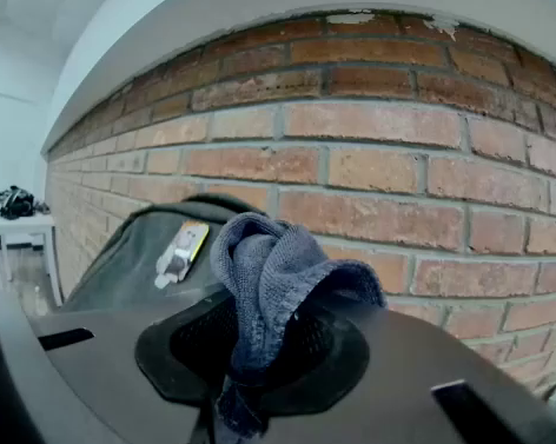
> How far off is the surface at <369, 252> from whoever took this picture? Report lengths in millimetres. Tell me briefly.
In this image, the depth of the surface at <369, 252> is roughly 202mm.
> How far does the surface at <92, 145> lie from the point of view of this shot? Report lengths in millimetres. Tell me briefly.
From where the picture was taken, the surface at <92, 145> is about 437mm away.
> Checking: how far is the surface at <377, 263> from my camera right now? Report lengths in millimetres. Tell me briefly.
In this image, the depth of the surface at <377, 263> is roughly 200mm.
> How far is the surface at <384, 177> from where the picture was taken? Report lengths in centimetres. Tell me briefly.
The surface at <384, 177> lies at roughly 18.9cm from the camera.
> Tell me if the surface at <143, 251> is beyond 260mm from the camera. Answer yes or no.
No
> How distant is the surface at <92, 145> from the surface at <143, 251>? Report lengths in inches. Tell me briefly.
The surface at <143, 251> and the surface at <92, 145> are 26.9in apart.
